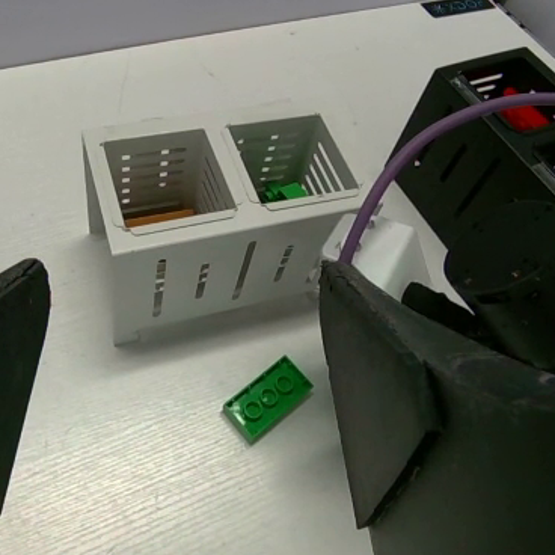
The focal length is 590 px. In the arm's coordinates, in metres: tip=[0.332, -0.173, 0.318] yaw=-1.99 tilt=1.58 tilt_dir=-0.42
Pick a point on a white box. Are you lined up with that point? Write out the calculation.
White box: pixel (246, 251)
Where the gripper would land if it went straight down: (135, 529)
Offset right in the picture ≈ 0.059 m
Offset up in the picture ≈ 0.151 m
Picture right, in the arm's axes = (cos(yaw), sin(yaw)) = (cos(-1.99), sin(-1.99)) = (-0.407, -0.913)
Picture up, in the arm's axes = (-sin(yaw), cos(yaw)) = (0.913, -0.407)
Move = offset right · picture right + offset up · picture up = 0.059 · (-0.407, -0.913) + 0.151 · (0.913, -0.407) = (0.114, -0.115) m
Goal = tip + move = (0.332, -0.173) + (0.114, -0.115) = (0.446, -0.288) m
Distance to move = √(0.114² + (-0.115)²) = 0.162 m
Lined up (within 0.02 m)? 0.162 ≥ 0.02, so no
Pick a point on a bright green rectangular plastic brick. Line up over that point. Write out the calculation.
Bright green rectangular plastic brick: pixel (279, 389)
Where the gripper would land if it went straight down: (135, 529)
Offset right in the picture ≈ 0.100 m
Offset up in the picture ≈ 0.094 m
Picture right, in the arm's axes = (cos(yaw), sin(yaw)) = (cos(-1.99), sin(-1.99)) = (-0.407, -0.913)
Picture up, in the arm's axes = (-sin(yaw), cos(yaw)) = (0.913, -0.407)
Move = offset right · picture right + offset up · picture up = 0.100 · (-0.407, -0.913) + 0.094 · (0.913, -0.407) = (0.045, -0.130) m
Goal = tip + move = (0.332, -0.173) + (0.045, -0.130) = (0.377, -0.303) m
Distance to move = √(0.045² + (-0.130)²) = 0.138 m
Lined up before moving (within 0.02 m)? 0.138 ≥ 0.02, so no
